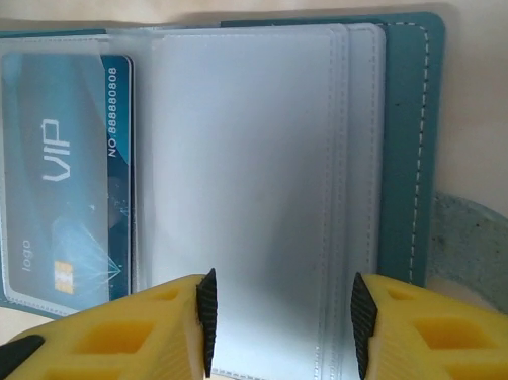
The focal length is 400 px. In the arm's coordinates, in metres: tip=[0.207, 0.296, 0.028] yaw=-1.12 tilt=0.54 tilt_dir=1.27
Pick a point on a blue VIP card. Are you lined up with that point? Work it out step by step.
Blue VIP card: at (60, 170)
Going straight down, the gripper lands at: (298, 278)
Error right in the picture ≈ -0.081 m
Error up in the picture ≈ 0.024 m
Picture right, in the arm's axes = (cos(yaw), sin(yaw)) = (cos(-1.12), sin(-1.12)) = (0.436, -0.900)
Picture up, in the arm's axes = (-sin(yaw), cos(yaw)) = (0.900, 0.436)
Move = error right × picture right + error up × picture up = -0.081 × (0.436, -0.900) + 0.024 × (0.900, 0.436) = (-0.014, 0.083) m
Target = tip + move = (0.207, 0.296) + (-0.014, 0.083) = (0.193, 0.379) m
Distance to move = √((-0.014)² + 0.083²) = 0.084 m
Lined up (within 0.02 m)? 0.084 ≥ 0.02, so no
